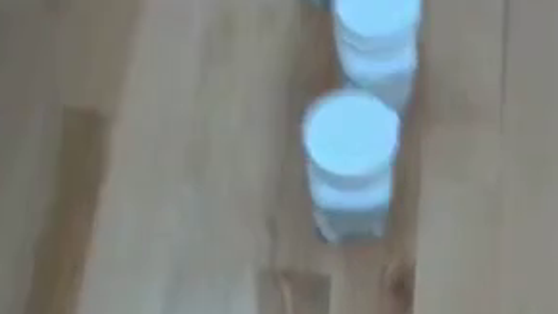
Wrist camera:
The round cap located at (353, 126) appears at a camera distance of 258mm.
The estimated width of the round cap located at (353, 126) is 40mm.
